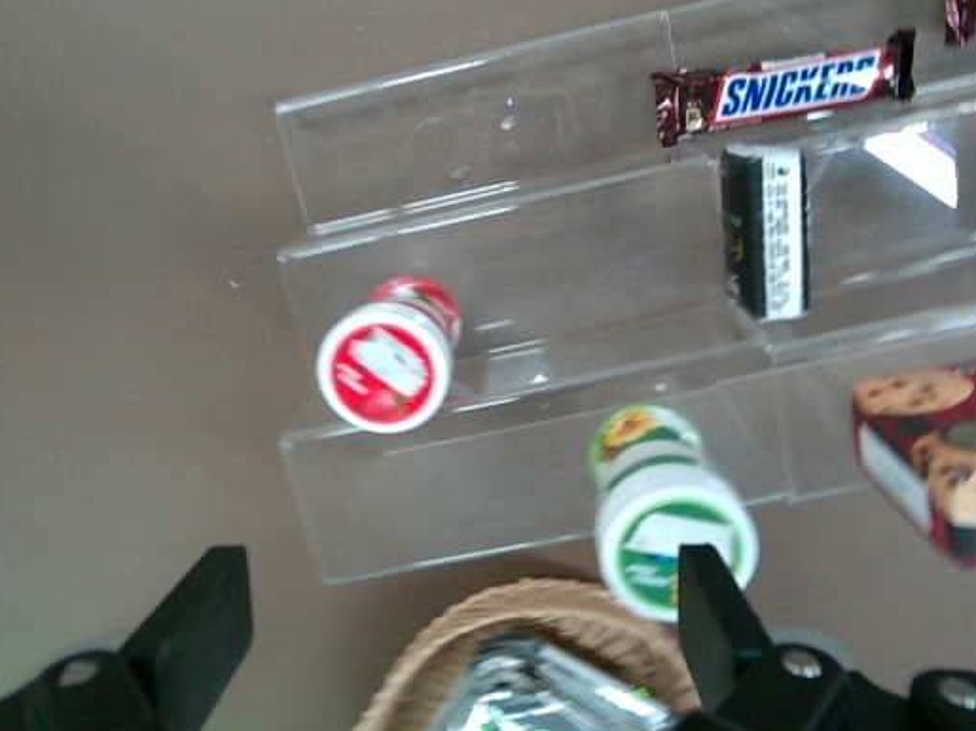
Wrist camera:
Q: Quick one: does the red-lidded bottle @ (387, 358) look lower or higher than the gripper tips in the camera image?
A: The red-lidded bottle @ (387, 358) is higher in the camera image.
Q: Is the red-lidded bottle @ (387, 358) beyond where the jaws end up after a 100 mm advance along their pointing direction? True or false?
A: True
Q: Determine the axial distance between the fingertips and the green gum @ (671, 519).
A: The green gum @ (671, 519): 0.097 m.
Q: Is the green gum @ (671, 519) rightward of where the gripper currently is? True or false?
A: True
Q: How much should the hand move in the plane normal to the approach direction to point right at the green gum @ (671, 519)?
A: It's 0.065 m right and 0.036 m down in the gripper's frame.
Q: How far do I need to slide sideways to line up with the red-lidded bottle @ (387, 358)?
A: From here, 0.044 m left.
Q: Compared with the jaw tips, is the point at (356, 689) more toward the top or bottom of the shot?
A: The point at (356, 689) is closer to the bottom edge than the jaw tips.
